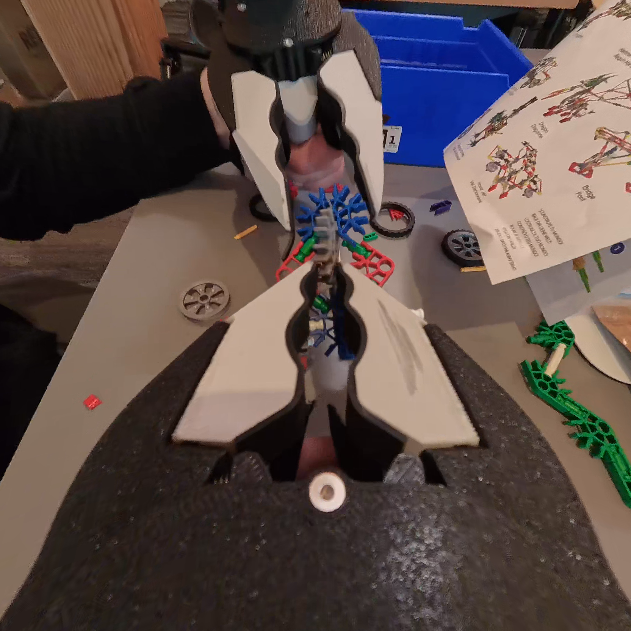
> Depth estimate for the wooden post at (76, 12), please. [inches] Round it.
21 inches.
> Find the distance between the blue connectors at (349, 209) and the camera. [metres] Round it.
0.15 metres.
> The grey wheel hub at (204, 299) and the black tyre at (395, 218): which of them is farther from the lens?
The black tyre.
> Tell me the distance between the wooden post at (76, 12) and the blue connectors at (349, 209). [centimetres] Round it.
74 centimetres.
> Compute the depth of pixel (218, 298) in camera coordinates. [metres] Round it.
0.24 metres.
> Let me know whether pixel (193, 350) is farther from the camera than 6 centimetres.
Yes.
